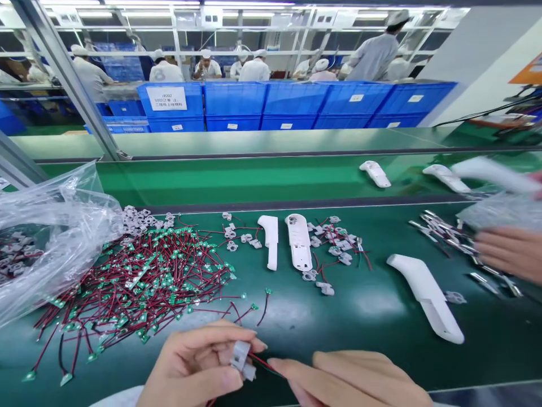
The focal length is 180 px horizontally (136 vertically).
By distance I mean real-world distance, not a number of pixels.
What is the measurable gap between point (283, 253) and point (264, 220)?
0.089 m

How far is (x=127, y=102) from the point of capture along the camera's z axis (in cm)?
190.1

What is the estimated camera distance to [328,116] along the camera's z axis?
1.952m

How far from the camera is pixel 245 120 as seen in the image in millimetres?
1662

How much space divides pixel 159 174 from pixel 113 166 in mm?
176

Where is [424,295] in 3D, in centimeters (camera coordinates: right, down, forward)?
(21.0, 17.6, 33.8)

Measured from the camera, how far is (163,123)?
140.5cm

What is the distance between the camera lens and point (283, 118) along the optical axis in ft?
5.879

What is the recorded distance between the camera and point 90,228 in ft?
0.750

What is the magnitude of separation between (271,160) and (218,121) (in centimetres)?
127.4

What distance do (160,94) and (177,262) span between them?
1719mm

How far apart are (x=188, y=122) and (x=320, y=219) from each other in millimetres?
1688

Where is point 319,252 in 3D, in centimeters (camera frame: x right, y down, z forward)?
(8.2, 12.1, 37.6)

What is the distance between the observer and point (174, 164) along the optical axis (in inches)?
22.79

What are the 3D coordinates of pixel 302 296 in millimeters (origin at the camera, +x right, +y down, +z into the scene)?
(43, 192, 307)

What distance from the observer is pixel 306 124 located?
75.88 inches

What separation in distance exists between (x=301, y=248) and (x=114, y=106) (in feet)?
10.376

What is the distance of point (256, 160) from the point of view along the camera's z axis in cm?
66.5
